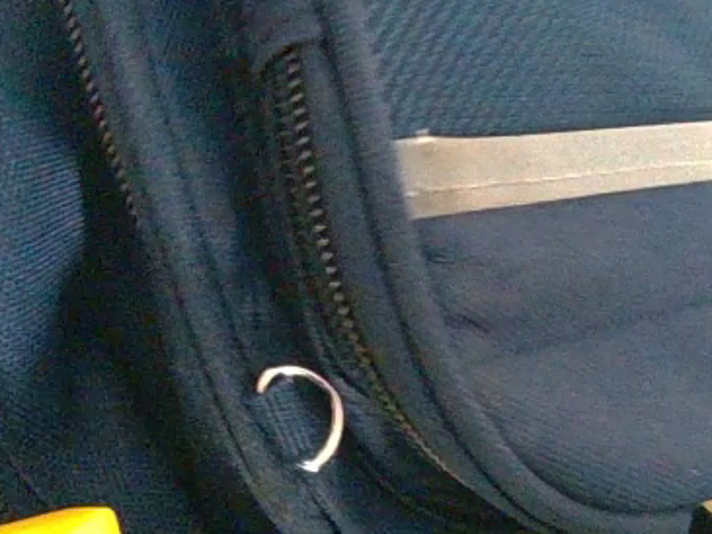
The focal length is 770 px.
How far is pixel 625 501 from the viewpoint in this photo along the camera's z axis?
123 millimetres

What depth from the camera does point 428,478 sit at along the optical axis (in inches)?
4.68

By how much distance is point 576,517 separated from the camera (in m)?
0.119

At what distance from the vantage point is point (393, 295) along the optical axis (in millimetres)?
105

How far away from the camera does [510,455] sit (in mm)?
113
